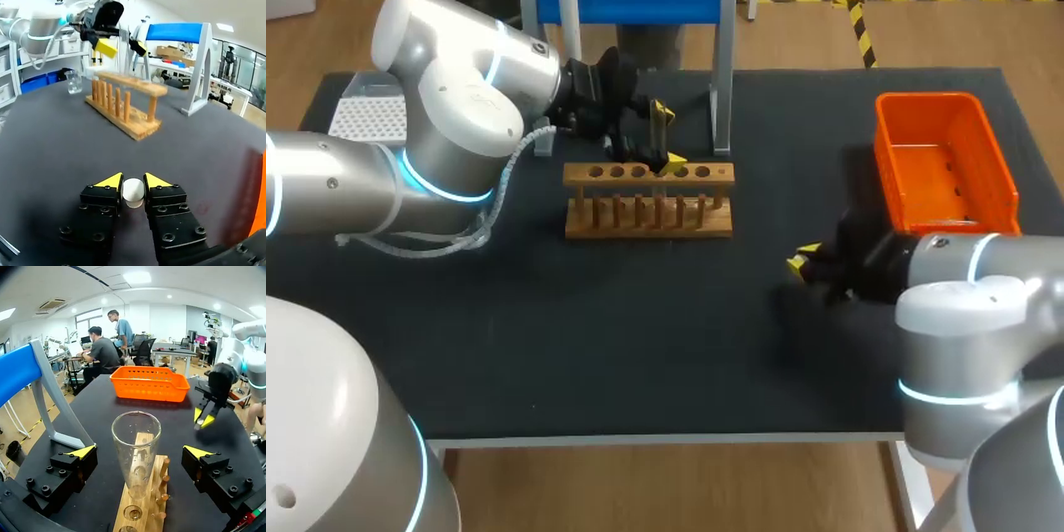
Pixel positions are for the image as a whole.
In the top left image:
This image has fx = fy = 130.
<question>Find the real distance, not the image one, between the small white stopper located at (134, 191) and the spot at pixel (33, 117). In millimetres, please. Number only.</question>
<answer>347</answer>
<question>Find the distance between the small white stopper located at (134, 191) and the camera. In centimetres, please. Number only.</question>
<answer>10.2</answer>
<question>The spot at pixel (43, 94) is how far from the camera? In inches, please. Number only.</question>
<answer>17.8</answer>
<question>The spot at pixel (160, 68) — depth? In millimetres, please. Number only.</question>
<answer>1920</answer>
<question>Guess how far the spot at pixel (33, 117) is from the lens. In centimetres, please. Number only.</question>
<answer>27.8</answer>
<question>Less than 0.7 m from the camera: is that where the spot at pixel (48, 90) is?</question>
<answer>Yes.</answer>
